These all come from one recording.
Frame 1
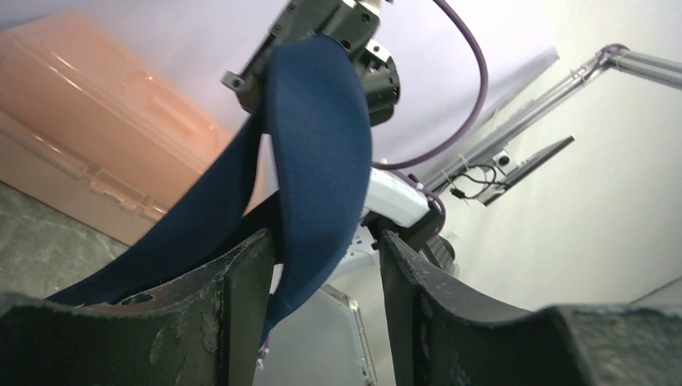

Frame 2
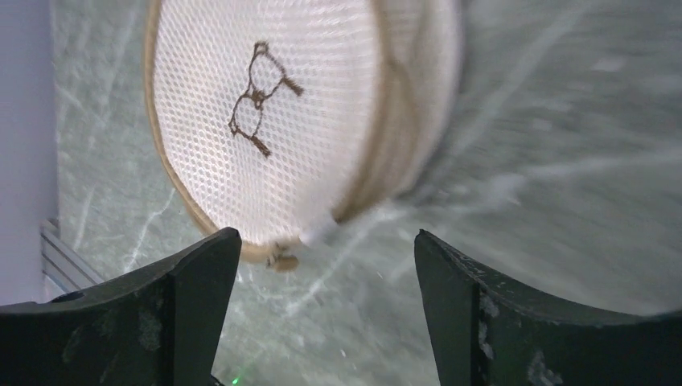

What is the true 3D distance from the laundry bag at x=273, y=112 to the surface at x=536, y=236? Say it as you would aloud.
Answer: Fourteen centimetres.
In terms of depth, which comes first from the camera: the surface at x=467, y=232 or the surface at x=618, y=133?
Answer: The surface at x=618, y=133.
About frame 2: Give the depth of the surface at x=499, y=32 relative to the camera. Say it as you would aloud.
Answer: Fifteen centimetres.
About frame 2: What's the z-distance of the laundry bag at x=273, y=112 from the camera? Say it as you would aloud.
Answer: Eighteen centimetres.
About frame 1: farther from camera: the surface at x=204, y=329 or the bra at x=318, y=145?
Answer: The bra at x=318, y=145.
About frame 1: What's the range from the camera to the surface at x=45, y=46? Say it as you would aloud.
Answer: Forty-three centimetres.
